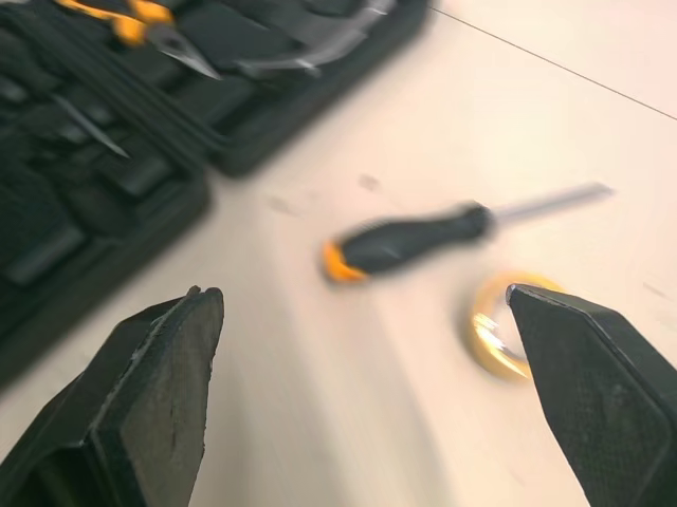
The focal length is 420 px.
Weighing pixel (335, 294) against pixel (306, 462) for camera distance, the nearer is pixel (306, 462).
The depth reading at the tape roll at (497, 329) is 18.4 cm.
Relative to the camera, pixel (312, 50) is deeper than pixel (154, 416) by 19.1 cm.
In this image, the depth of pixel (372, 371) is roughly 18.7 cm.
